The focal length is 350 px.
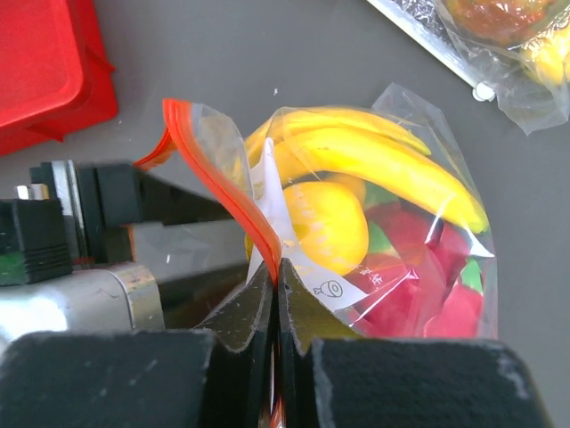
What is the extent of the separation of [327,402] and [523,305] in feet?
1.094

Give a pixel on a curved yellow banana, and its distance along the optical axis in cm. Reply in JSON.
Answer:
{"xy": [374, 156], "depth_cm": 21.5}

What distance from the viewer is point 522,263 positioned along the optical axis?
0.965 feet

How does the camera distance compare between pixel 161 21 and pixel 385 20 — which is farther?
pixel 161 21

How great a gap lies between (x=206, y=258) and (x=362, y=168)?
174mm

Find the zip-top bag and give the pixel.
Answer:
(427, 192)

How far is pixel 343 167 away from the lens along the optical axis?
0.220 meters

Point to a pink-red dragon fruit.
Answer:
(419, 290)

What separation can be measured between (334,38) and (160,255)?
260mm

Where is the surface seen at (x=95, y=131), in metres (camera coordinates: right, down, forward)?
(-0.187, -0.085, 0.343)

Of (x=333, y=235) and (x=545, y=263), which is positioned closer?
(x=333, y=235)

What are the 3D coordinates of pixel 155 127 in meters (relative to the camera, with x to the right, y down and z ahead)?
(-0.125, -0.086, 0.337)

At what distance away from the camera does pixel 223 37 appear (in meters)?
0.335

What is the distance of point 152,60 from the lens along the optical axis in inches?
13.43

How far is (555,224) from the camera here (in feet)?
0.962

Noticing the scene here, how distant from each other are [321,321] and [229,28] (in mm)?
330

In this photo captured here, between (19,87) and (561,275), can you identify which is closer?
(561,275)

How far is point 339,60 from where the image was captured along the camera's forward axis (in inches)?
12.65

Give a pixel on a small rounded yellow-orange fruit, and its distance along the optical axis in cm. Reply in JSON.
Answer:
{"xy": [334, 223], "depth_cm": 21.5}

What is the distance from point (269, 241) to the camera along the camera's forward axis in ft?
0.429

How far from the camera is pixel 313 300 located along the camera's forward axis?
0.104m

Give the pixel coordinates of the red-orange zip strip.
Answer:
[223,192]
